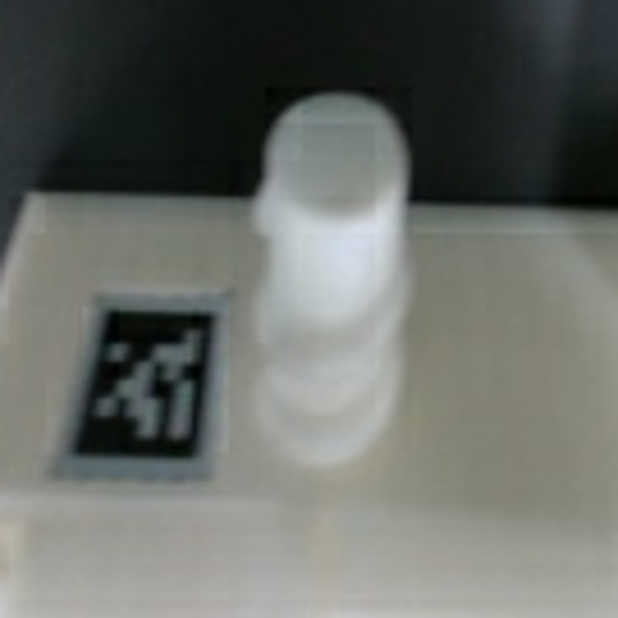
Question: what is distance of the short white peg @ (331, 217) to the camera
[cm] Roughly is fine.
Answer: 10

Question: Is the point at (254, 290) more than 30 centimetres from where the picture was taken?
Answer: nope

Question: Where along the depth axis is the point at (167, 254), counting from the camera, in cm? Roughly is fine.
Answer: 14

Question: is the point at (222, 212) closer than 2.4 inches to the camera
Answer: nope

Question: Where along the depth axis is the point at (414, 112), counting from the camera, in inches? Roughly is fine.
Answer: 5

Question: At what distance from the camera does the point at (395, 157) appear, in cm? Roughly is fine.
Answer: 10

